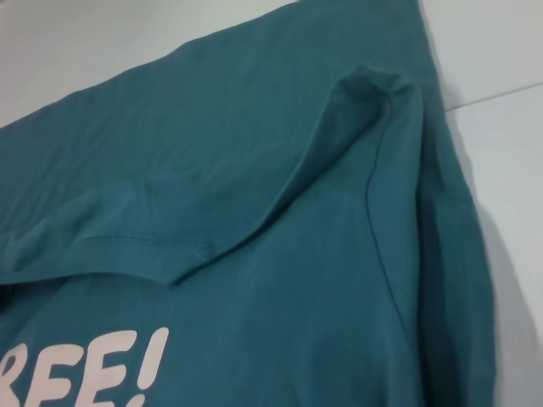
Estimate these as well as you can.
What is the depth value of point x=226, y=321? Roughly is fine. 11 inches or so.
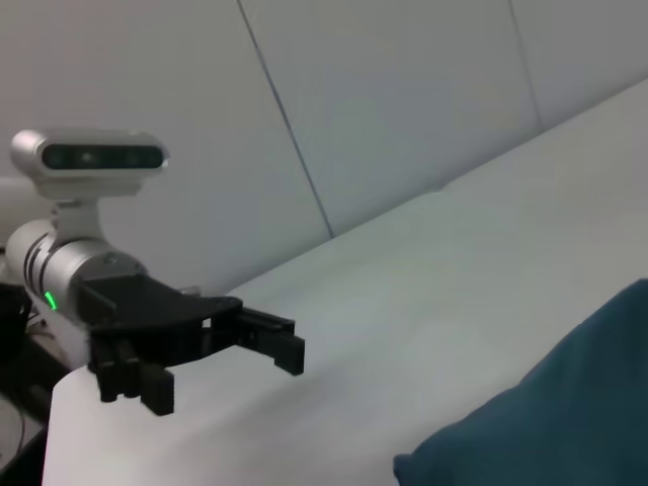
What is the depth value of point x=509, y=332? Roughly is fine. 20 inches or so.
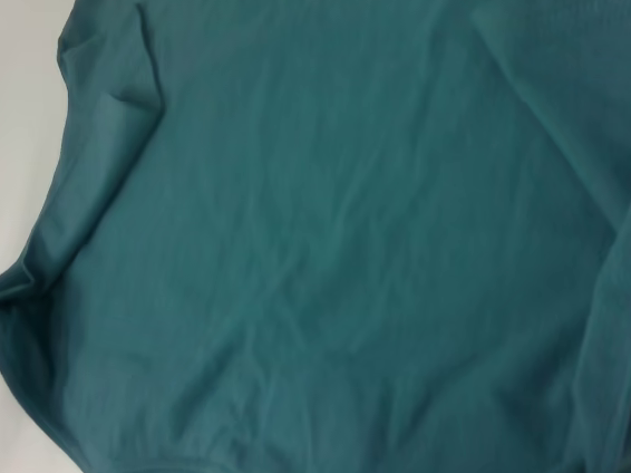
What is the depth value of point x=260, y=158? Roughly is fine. 14 inches or so.
